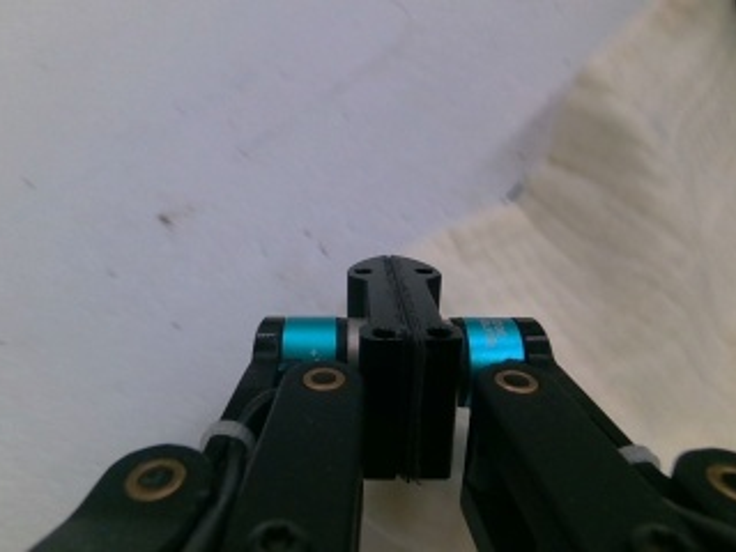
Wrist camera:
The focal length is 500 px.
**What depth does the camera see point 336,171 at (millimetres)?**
195 millimetres

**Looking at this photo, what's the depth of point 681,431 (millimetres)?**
142 millimetres

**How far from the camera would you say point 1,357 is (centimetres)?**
14.8 centimetres

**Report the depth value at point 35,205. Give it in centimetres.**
17.8 centimetres

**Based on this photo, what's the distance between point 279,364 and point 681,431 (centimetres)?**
12.0 centimetres

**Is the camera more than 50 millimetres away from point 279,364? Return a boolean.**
true

